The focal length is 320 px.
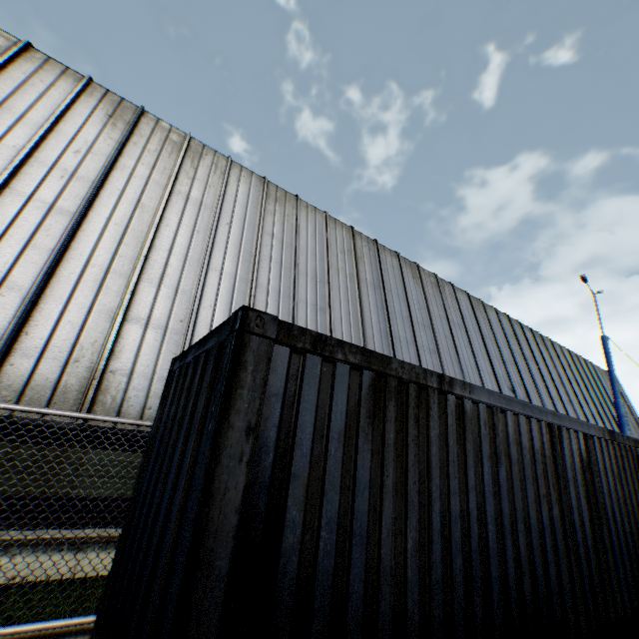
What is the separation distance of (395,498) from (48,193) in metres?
9.29

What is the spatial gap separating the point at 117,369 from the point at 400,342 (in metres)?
9.49

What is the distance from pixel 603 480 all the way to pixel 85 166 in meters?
12.7

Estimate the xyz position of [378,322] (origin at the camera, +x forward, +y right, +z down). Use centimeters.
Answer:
(1230, 229, 13)

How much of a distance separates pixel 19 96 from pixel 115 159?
2351mm

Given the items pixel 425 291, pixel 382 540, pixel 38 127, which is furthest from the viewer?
pixel 425 291

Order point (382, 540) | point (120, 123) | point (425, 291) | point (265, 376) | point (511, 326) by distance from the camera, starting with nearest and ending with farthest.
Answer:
point (265, 376) < point (382, 540) < point (120, 123) < point (425, 291) < point (511, 326)

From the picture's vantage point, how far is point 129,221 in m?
8.11

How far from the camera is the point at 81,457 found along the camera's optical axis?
559 cm

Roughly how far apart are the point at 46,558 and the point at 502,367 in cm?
1831

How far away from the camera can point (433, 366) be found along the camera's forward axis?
13.1 m

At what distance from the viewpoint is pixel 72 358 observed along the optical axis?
6094mm

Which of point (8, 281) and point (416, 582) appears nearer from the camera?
point (416, 582)

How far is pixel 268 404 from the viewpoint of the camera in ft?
7.42

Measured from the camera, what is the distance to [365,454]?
2.63 m

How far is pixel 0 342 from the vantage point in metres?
5.59

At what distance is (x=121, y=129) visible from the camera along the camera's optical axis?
30.6ft

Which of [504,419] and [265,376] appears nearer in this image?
[265,376]

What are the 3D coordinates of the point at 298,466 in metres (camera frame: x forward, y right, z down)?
(2.27, -0.15, 1.05)

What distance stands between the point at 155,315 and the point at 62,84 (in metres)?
7.33

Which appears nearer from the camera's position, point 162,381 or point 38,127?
point 162,381

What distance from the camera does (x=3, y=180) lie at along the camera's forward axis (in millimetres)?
6715

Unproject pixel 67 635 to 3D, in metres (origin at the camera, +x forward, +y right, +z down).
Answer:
(3.37, -2.66, 3.33)
